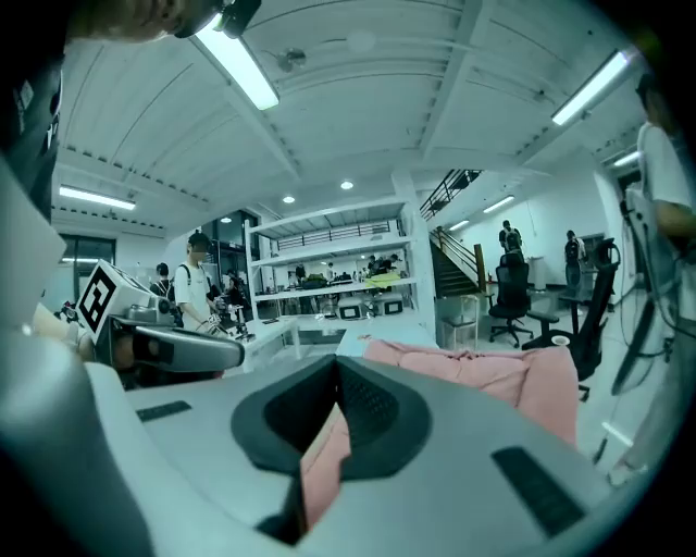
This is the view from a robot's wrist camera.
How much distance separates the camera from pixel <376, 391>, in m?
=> 0.07
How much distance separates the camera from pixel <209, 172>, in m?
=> 1.65
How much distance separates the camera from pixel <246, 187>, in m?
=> 2.22
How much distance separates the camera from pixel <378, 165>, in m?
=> 1.94
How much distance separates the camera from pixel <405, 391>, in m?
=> 0.06
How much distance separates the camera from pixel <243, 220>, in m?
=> 4.63
